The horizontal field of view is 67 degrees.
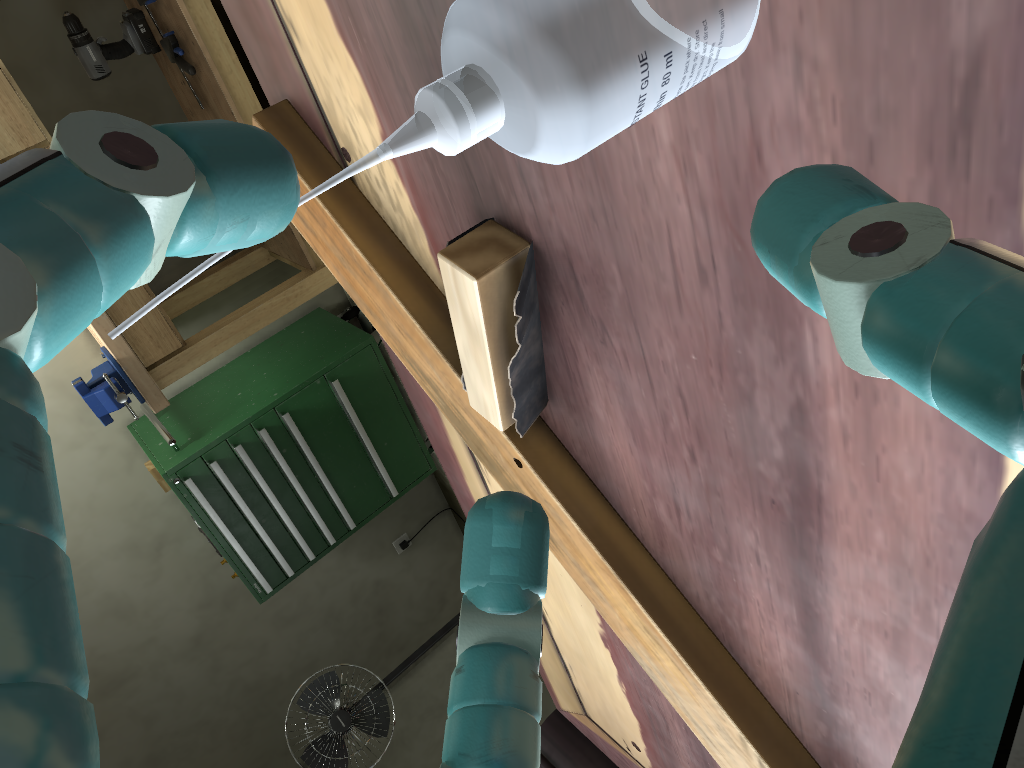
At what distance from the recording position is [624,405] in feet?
1.247

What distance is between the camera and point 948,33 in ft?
0.565

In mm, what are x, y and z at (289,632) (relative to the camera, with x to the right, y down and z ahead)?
(-1022, 1141, 3552)

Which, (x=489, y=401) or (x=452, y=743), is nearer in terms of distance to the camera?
(x=452, y=743)

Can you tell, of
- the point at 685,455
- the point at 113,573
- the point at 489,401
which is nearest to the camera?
the point at 685,455

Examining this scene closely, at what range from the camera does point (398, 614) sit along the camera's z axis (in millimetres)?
3934

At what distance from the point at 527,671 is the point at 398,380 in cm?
322.9

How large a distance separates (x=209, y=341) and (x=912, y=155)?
7.761 ft

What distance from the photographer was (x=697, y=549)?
1.341 ft

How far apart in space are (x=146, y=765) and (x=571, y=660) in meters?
3.324

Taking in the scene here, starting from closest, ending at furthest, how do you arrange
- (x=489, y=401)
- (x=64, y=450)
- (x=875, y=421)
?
(x=875, y=421) < (x=489, y=401) < (x=64, y=450)

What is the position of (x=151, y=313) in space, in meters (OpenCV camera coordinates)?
(-1.033, -0.202, 2.215)

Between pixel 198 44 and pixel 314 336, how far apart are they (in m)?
1.134

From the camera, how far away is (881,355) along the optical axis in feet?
0.296

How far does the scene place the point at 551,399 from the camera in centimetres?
44.0

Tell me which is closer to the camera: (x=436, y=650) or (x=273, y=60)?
(x=273, y=60)

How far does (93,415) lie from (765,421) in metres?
2.910

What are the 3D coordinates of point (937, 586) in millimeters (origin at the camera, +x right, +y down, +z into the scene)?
(154, 73, 281)

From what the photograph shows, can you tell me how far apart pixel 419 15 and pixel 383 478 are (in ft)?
9.052

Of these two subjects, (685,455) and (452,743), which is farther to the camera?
(685,455)

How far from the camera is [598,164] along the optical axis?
29.0 centimetres

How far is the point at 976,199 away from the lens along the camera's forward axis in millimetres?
189

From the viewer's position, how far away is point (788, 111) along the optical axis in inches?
8.46
